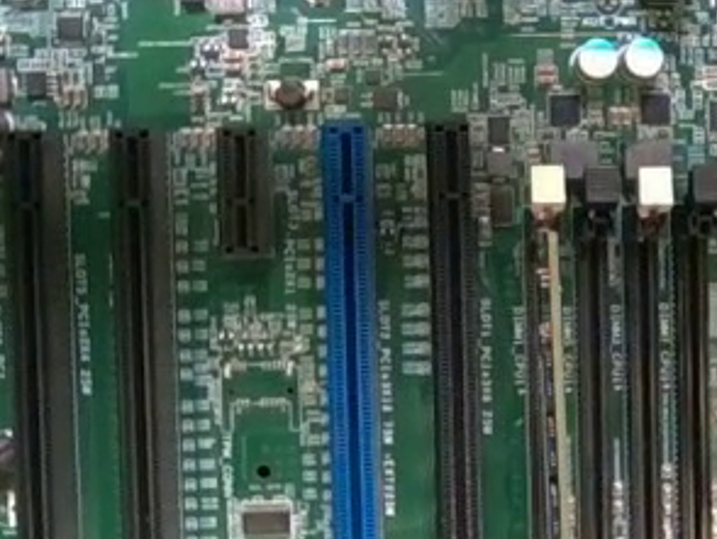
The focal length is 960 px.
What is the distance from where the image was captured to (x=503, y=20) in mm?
194

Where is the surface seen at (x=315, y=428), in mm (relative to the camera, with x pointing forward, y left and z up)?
(201, 8, -32)

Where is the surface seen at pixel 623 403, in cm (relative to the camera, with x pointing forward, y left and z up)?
(19.4, -5.5, -2.8)

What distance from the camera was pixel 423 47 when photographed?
0.644ft

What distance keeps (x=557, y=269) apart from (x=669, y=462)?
47 millimetres

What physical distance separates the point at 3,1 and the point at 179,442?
0.096 m

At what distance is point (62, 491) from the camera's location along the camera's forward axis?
8.00 inches

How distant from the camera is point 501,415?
0.197 m

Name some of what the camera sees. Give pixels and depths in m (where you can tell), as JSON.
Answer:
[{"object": "white end clips", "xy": [549, 179], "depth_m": 0.175}, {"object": "ram", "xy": [564, 437]}]

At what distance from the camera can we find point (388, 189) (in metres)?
0.198

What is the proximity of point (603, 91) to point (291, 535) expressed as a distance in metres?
0.112

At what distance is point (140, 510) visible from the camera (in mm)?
200

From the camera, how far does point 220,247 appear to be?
7.72 inches

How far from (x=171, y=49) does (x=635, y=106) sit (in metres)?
0.095

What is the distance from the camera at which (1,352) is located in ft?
0.675
